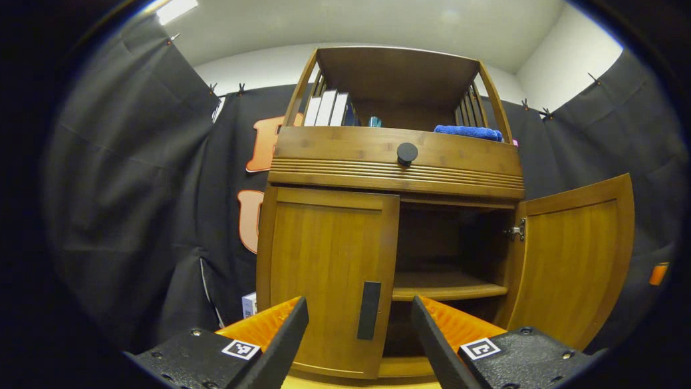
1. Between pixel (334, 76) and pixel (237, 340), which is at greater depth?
Seen from the camera, of pixel (334, 76) and pixel (237, 340) the further one is pixel (334, 76).
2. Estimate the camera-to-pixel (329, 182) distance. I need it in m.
Looking through the camera, pixel (329, 182) is about 0.405 m away.
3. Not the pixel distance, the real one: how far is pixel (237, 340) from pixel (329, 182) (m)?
The distance separating pixel (237, 340) and pixel (329, 182) is roughly 0.350 m.
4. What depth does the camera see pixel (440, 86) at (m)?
The range from the camera to pixel (440, 86) is 0.675 m.
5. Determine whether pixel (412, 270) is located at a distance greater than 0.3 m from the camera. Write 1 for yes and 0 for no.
1
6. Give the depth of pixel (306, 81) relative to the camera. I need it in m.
From the lens, pixel (306, 81) is about 0.547 m away.
